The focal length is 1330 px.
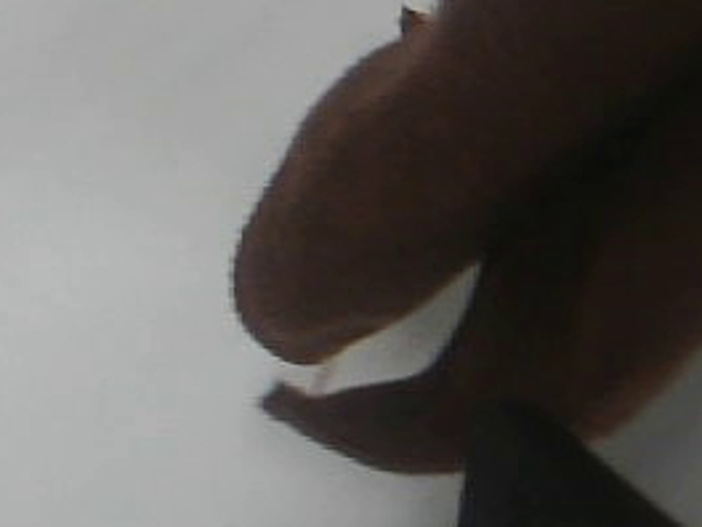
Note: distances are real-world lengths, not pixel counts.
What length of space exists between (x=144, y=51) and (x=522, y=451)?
23.5 cm

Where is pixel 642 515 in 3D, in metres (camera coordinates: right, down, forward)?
(0.021, 0.018, 0.102)

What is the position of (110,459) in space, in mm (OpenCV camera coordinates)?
(-52, 42, 287)

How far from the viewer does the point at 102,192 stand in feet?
1.02

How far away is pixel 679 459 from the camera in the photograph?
320 mm

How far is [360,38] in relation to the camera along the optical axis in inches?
13.43

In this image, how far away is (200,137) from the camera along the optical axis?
321mm

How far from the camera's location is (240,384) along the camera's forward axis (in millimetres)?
300

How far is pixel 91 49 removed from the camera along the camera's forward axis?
0.32 metres

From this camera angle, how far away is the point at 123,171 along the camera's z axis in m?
0.31

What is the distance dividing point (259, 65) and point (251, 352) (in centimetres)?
7.5

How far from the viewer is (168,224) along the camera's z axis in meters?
0.31

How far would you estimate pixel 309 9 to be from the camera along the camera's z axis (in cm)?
34.1

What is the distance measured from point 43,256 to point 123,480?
5.4 centimetres

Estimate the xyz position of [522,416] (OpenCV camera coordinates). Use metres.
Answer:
(0.014, 0.013, 0.119)
